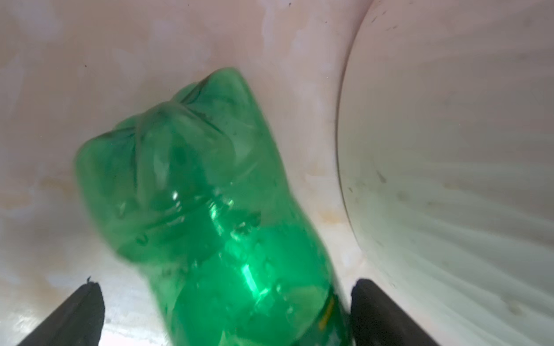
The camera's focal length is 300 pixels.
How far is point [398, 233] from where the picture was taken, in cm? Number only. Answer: 13.4
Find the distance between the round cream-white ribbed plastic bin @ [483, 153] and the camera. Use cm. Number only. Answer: 10.1
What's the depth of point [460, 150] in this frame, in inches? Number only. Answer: 4.2
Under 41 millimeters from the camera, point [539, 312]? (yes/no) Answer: no
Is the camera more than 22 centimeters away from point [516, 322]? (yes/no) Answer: no
